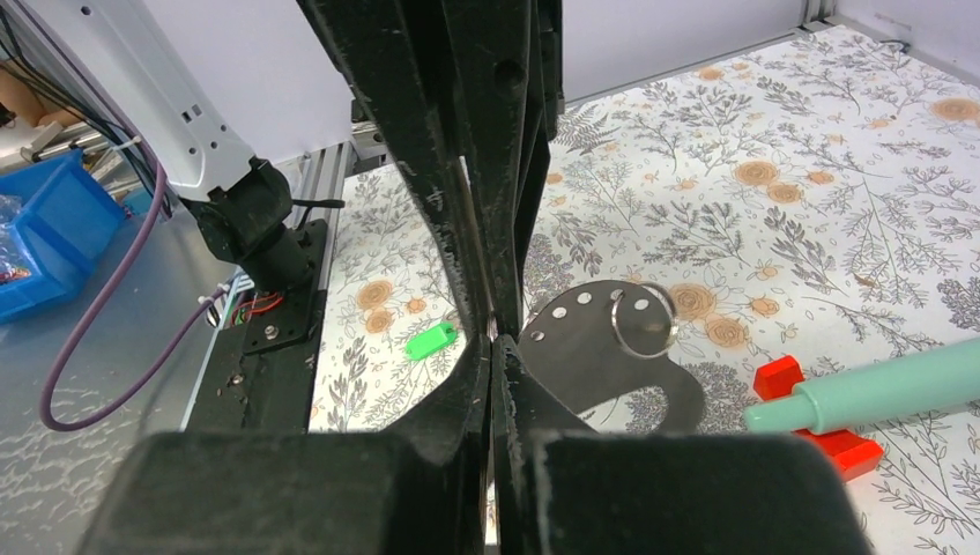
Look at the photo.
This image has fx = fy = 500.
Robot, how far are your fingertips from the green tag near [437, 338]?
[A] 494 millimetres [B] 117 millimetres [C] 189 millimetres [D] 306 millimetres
D
